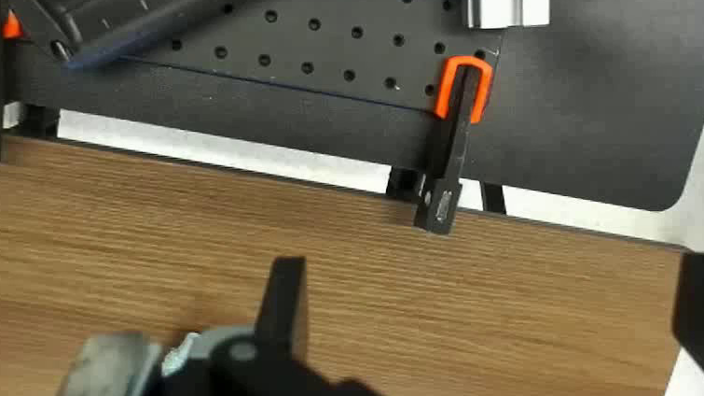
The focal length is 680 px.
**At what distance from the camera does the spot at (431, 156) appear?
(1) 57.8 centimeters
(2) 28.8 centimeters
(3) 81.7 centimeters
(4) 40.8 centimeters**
4

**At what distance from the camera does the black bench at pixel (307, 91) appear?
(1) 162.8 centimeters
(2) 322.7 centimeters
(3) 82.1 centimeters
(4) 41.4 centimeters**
4

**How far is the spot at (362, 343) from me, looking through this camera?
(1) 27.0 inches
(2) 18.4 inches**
2

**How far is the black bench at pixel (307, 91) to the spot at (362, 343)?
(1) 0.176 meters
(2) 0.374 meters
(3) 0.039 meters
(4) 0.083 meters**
1

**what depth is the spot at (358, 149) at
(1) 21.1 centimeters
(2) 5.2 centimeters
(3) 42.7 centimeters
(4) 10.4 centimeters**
3

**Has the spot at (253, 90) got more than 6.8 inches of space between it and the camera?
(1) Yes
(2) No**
1

